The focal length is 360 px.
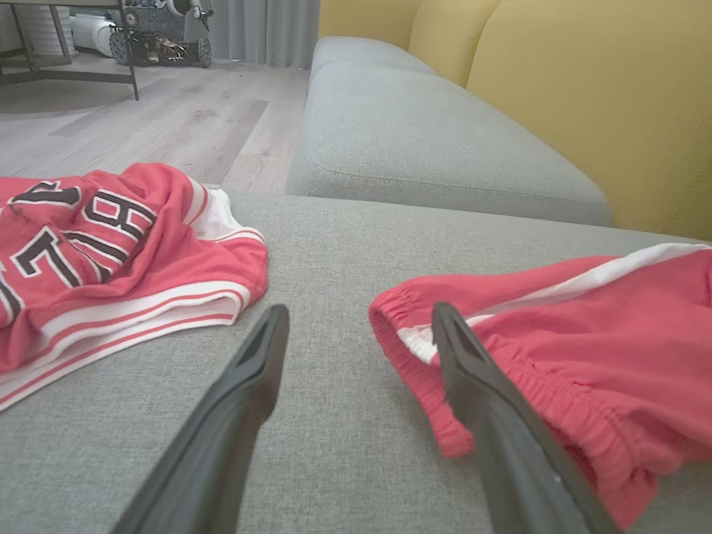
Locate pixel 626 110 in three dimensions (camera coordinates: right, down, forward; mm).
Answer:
(508, -295, 672)

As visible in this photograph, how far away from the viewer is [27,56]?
2008 mm

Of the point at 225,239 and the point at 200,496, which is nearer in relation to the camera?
the point at 200,496

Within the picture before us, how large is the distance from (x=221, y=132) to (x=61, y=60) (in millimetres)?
1691

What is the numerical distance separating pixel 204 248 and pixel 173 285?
38 millimetres

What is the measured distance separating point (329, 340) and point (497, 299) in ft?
0.31

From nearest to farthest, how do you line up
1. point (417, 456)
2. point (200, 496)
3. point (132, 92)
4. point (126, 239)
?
point (200, 496) → point (417, 456) → point (126, 239) → point (132, 92)

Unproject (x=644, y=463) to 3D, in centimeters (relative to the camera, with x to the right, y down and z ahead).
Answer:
(10.9, 7.4, 12.8)

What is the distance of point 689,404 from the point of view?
0.14m

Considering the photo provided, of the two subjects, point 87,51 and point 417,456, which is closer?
point 417,456

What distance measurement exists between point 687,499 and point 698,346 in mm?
73

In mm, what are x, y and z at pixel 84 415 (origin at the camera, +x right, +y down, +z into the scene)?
(-124, 68, 159)

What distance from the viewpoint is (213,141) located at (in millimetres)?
1543

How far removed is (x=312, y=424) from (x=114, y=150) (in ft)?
5.04

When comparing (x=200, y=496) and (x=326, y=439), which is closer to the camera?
(x=200, y=496)

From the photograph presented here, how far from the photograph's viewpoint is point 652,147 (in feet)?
2.00

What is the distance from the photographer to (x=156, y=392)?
17.2 centimetres

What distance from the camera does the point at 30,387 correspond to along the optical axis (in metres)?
0.17

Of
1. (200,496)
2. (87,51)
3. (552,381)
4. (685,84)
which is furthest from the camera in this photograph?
(87,51)

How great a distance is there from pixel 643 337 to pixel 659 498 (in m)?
0.07

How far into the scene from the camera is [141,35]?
255.4 centimetres

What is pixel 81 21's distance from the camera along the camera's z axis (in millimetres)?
2585

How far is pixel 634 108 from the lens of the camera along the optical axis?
2.147 feet
